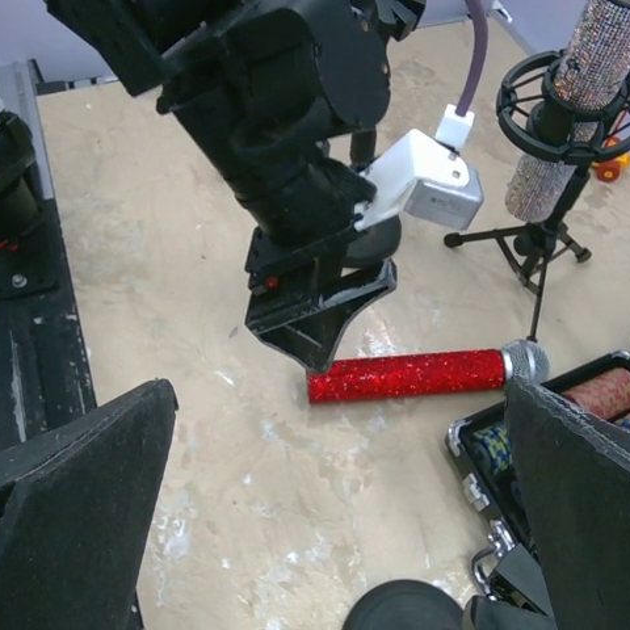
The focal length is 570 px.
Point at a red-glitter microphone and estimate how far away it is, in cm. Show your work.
Position in the image: (469, 370)
Opposite edges: (307, 387), (547, 360)
Apparent span = sqrt((547 - 307)**2 + (387 - 360)**2) = 242 px
Actual span ~ 22.4 cm
Depth = focal length * actual span / apparent span = 570 * 22.4 / 242 = 52.8 cm
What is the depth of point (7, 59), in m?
0.756
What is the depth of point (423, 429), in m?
0.535
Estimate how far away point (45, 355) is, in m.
0.543
